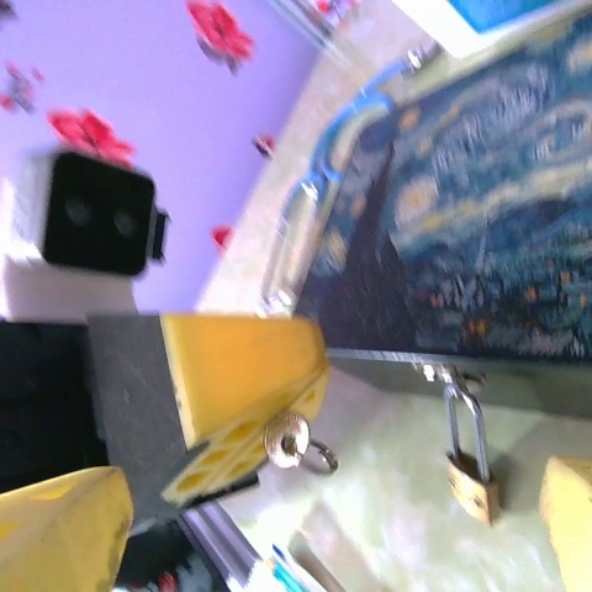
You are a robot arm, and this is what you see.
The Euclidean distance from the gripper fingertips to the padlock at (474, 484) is 16 centimetres.
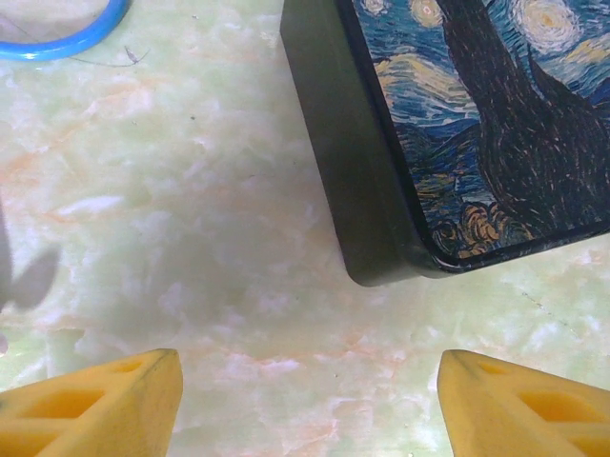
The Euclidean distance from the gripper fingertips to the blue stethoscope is 21 centimetres.
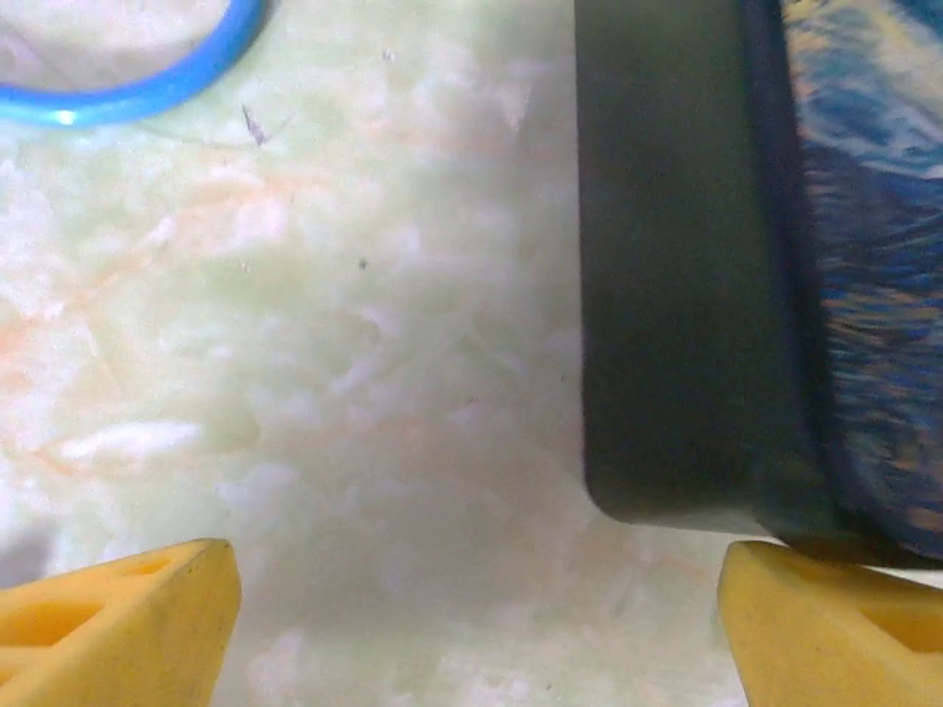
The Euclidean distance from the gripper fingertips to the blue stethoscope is 14 centimetres.
